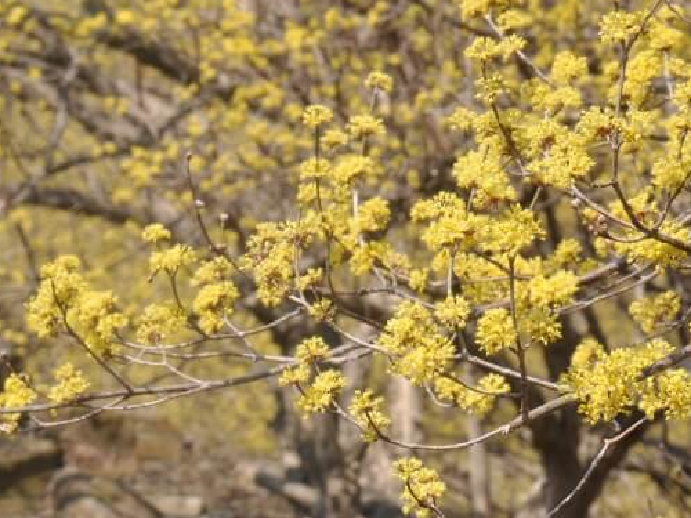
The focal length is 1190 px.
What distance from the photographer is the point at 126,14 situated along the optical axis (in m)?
8.81

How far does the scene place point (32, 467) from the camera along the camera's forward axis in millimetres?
15027

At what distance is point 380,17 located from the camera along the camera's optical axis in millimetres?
8174

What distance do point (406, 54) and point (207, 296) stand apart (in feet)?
19.3

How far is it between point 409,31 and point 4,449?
9.03 meters

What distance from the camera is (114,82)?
1105 centimetres

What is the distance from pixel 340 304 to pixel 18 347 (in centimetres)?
1082

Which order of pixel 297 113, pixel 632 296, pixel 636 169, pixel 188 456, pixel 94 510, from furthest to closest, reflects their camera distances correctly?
1. pixel 188 456
2. pixel 94 510
3. pixel 632 296
4. pixel 297 113
5. pixel 636 169

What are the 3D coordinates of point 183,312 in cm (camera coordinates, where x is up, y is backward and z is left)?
(-15, -324, 45)

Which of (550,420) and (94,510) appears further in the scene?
(94,510)

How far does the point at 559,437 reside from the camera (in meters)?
8.34

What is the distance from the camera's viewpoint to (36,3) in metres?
11.3

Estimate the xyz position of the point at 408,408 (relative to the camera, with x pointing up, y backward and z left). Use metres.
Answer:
(-1.40, -11.16, -0.59)

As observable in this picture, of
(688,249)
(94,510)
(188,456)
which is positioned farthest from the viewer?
(188,456)

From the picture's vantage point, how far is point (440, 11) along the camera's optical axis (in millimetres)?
8154

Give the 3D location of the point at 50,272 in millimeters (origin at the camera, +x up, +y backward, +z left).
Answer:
(-35, -3025, 758)

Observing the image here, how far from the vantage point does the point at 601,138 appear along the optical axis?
9.51ft

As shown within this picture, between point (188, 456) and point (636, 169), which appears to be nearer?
point (636, 169)

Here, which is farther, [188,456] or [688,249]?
[188,456]

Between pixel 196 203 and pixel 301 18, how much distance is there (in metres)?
6.34

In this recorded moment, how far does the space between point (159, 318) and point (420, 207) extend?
0.80 m

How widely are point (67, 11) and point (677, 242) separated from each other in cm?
968

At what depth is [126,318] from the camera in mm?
3070
